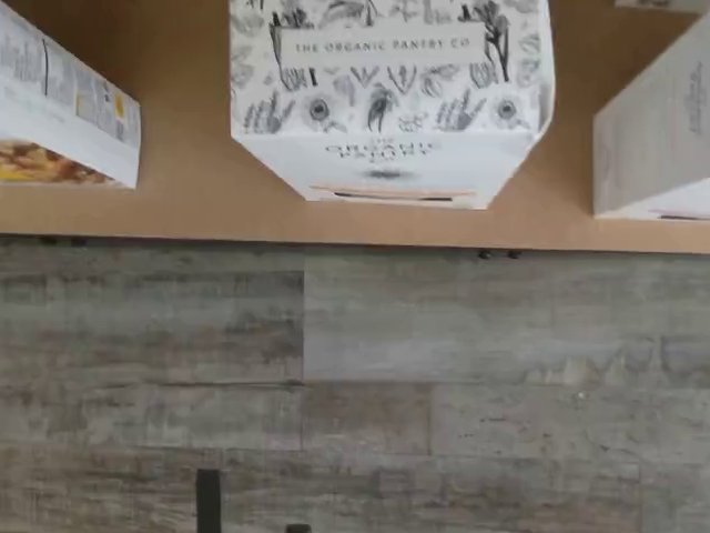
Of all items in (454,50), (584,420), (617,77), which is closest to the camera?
(454,50)

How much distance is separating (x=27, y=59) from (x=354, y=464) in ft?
1.116

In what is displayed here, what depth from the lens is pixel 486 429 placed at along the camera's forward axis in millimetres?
495

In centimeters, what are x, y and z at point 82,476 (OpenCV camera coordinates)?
(-21.6, 15.2, 51.7)

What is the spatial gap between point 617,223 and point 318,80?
0.248m

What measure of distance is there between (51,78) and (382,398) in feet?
0.996

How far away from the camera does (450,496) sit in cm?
49.5

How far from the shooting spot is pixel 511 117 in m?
0.249

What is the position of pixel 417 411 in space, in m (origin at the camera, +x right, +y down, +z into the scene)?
(0.040, 0.099, 0.499)

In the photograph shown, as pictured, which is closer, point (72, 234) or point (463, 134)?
point (463, 134)

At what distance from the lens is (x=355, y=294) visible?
0.508 m

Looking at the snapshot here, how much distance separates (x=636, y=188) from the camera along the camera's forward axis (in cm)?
34.2

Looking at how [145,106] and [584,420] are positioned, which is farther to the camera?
[584,420]

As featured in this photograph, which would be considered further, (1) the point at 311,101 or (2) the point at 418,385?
(2) the point at 418,385

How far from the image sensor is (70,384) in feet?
1.709

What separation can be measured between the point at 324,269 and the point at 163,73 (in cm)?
17.6

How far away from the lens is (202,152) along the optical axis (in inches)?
17.50

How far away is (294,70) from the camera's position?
0.835ft

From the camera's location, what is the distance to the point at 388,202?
0.428 metres

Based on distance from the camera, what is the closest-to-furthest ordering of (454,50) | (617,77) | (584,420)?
1. (454,50)
2. (617,77)
3. (584,420)

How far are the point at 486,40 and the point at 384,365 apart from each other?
302mm

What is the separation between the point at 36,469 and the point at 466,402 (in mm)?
335

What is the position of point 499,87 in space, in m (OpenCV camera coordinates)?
(0.050, -0.070, 0.246)
